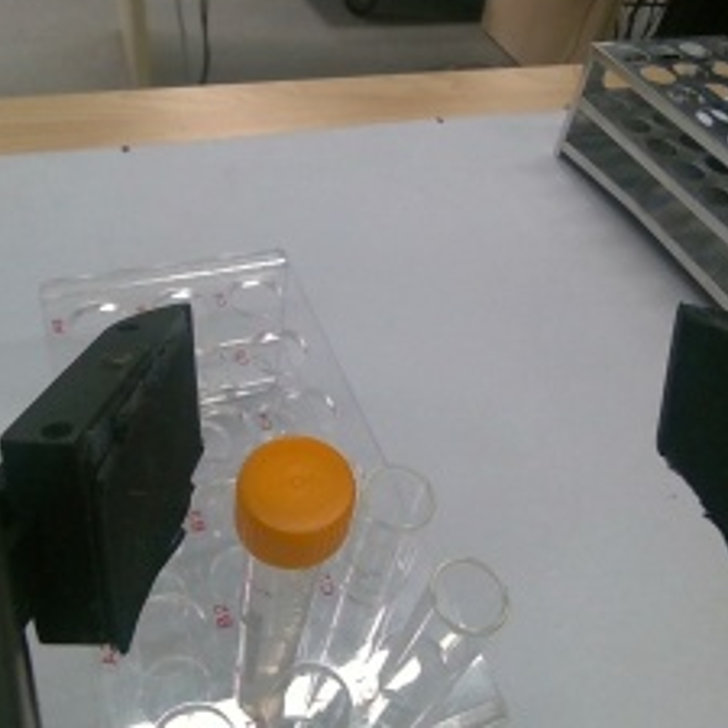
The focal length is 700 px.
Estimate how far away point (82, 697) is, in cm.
20.0
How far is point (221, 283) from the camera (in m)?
0.225
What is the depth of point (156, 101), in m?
0.466
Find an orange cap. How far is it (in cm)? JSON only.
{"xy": [296, 486], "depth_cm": 11.9}
